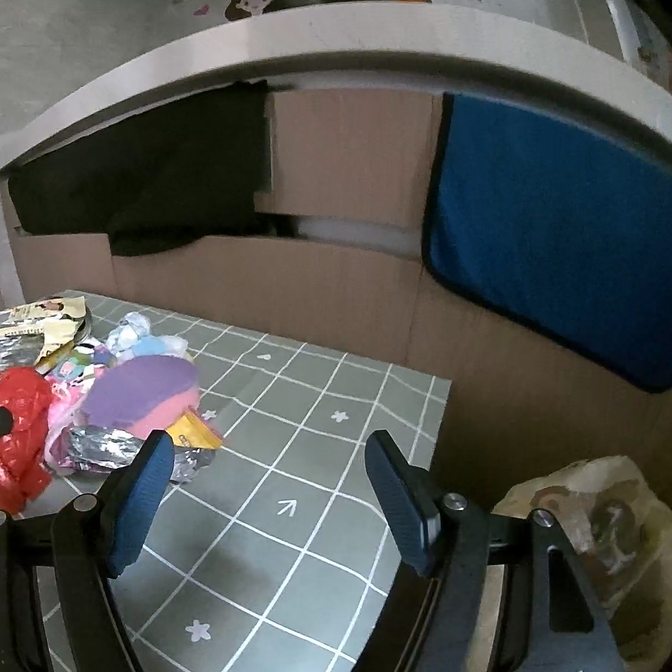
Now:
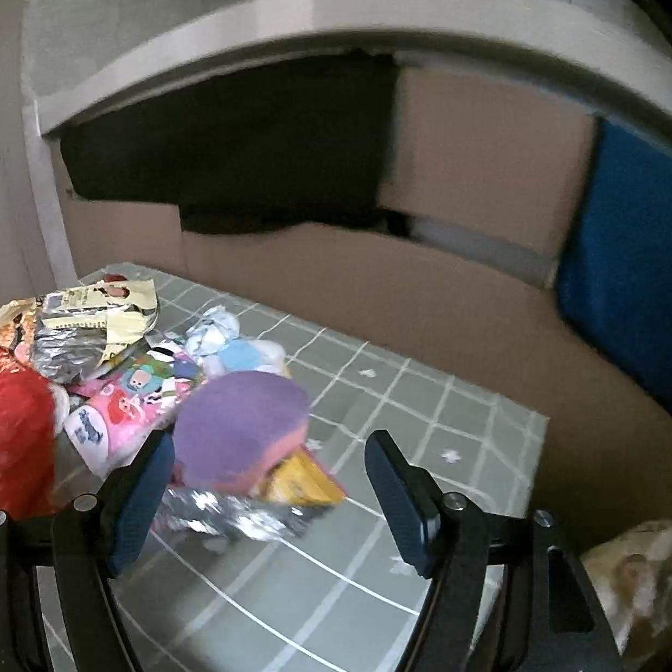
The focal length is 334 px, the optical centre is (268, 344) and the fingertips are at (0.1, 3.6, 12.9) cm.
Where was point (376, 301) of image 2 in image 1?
[270, 295]
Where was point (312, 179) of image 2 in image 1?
[208, 197]
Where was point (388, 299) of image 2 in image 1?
[280, 292]
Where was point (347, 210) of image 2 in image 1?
[241, 219]
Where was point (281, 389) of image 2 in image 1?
[174, 366]
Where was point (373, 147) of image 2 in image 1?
[258, 163]
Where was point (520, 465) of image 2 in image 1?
[420, 423]
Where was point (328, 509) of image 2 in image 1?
[210, 456]
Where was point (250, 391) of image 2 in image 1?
[149, 368]
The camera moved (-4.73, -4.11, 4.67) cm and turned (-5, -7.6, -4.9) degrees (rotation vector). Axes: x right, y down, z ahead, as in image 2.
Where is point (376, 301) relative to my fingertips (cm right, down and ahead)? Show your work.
Same point in image 1: (270, 295)
Lens distortion: too large to triangulate
Depth ≈ 31.0 cm
Right of the camera ≈ 10.4 cm
Down from the camera ≈ -4.2 cm
Offset = (right, down, depth) − fingertips = (10.4, -4.2, 31.0) − (0.1, 3.6, 12.9) = (10.3, -7.8, 18.1) cm
Would the fingertips close on that exact spot? no
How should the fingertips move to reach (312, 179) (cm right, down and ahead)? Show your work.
Same point in image 1: (208, 197)
Lens distortion: too large to triangulate
Depth ≈ 27.0 cm
Right of the camera ≈ 3.9 cm
Down from the camera ≈ -14.8 cm
Offset = (right, down, depth) − fingertips = (3.9, -14.8, 27.0) − (0.1, 3.6, 12.9) = (3.8, -18.4, 14.1) cm
Would the fingertips close on that exact spot? no
